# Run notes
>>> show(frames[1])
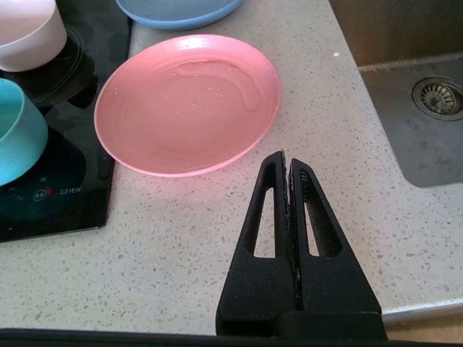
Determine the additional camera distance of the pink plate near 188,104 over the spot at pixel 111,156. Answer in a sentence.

The pink plate near 188,104 is more remote from the camera than the spot at pixel 111,156 by 57 mm.

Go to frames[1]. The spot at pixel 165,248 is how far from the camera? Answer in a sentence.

The distance between the lens and the spot at pixel 165,248 is 287 mm.

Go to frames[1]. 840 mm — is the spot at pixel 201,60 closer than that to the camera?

Yes.

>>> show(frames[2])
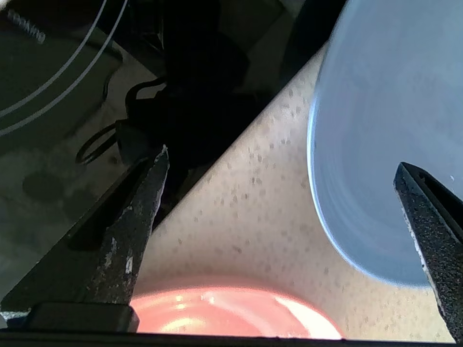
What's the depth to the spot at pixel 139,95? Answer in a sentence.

Along the camera's viewing axis, the spot at pixel 139,95 is 134 mm out.

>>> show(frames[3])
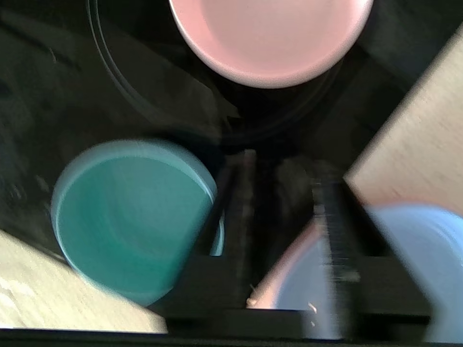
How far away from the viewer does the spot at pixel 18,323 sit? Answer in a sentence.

The spot at pixel 18,323 is at a depth of 317 mm.

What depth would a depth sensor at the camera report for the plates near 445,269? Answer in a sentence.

As far as I can tell, the plates near 445,269 are 270 mm from the camera.

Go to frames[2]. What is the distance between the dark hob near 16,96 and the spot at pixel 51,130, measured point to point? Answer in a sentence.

From the dark hob near 16,96 to the spot at pixel 51,130 it is 17 mm.

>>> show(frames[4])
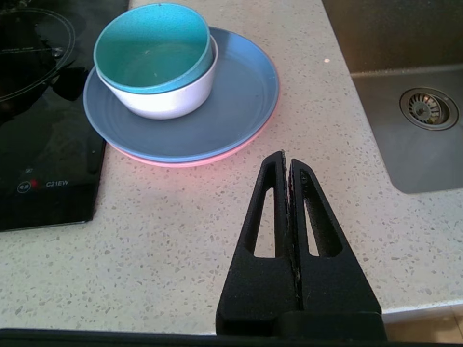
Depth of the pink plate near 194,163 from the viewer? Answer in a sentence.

Along the camera's viewing axis, the pink plate near 194,163 is 293 mm out.

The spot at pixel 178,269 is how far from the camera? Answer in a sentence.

The spot at pixel 178,269 has a depth from the camera of 272 mm.

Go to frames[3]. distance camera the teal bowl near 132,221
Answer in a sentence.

The camera sees the teal bowl near 132,221 at a depth of 269 mm.

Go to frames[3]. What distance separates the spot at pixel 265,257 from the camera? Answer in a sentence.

The image puts the spot at pixel 265,257 at a depth of 279 mm.

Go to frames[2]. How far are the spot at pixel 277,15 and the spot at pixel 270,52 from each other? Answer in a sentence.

The vector from the spot at pixel 277,15 to the spot at pixel 270,52 has a length of 15 mm.

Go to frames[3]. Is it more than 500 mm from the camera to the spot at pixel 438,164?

No.

